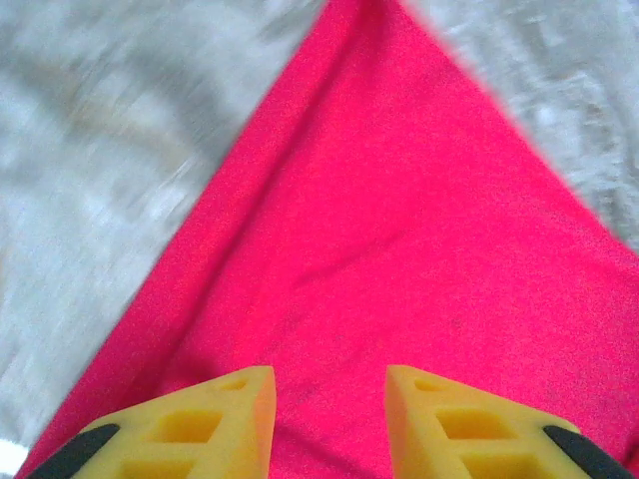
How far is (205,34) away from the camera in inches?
8.01

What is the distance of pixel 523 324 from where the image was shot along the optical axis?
0.303 meters

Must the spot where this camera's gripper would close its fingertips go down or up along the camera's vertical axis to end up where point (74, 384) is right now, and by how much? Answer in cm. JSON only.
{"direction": "down", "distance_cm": 3.2}

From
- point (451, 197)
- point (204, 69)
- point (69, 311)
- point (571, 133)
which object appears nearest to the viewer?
point (69, 311)

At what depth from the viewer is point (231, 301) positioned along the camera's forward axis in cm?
20.9

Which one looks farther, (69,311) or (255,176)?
(255,176)

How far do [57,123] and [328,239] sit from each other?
147 millimetres

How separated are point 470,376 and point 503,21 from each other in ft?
0.872

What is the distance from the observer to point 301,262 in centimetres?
22.6

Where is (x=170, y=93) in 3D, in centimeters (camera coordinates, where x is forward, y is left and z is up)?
(19.7, 7.8, 7.4)

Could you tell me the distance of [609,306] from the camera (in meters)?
0.350

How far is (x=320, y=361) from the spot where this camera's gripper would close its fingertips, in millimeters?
142

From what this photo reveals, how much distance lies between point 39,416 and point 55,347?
31 millimetres

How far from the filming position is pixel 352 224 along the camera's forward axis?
9.44 inches

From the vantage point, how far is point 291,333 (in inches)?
8.77

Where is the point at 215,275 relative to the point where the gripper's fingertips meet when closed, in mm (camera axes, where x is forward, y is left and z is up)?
(113, 59, 16)

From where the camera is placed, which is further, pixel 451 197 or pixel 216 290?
pixel 451 197

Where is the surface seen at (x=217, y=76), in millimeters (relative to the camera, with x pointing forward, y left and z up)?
(206, 57, 87)

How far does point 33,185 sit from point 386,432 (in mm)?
238

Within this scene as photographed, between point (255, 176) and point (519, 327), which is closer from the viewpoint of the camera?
point (255, 176)

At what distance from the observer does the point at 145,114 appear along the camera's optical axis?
0.630ft

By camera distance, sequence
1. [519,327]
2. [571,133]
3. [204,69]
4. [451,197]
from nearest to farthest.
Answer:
1. [204,69]
2. [451,197]
3. [519,327]
4. [571,133]

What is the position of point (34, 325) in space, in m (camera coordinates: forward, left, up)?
(0.174, 0.130, -0.038)

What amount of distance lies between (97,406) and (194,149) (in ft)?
0.437

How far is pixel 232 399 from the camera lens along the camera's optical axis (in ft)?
0.239

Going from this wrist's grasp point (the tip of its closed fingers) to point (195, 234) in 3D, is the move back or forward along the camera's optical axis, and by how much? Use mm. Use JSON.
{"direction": "forward", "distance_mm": 109}

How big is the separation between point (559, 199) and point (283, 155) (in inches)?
9.39
